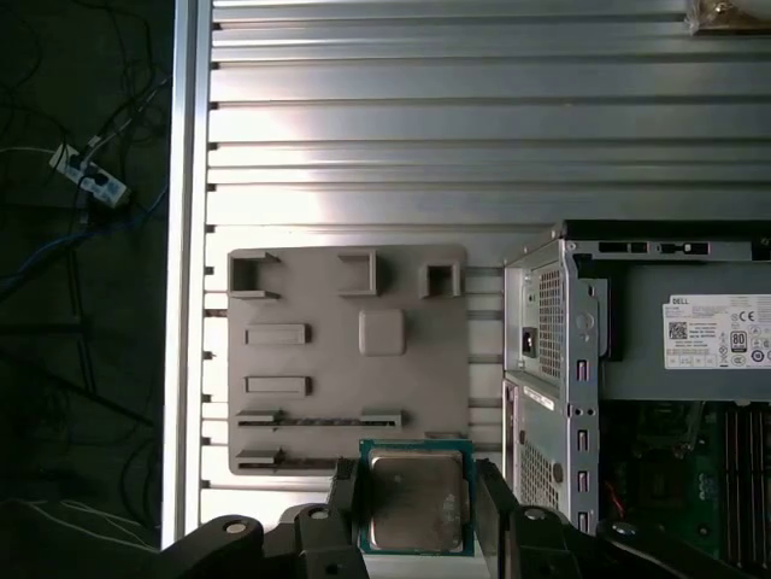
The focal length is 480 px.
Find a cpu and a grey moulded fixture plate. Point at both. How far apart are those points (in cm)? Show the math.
Cpu: at (415, 501), depth ≈ 15.1 cm
Grey moulded fixture plate: at (349, 362), depth ≈ 43.1 cm
Offset across the image ≈ 4.2 cm
Depth offset = 43.1 − 15.1 = 28.0 cm
Straight-line distance = √(offset across the image² + depth offset²) = √(4.2² + 28.0²) = 28.3 cm
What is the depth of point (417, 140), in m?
0.45
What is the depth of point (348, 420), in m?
0.42
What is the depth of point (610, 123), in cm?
43.8
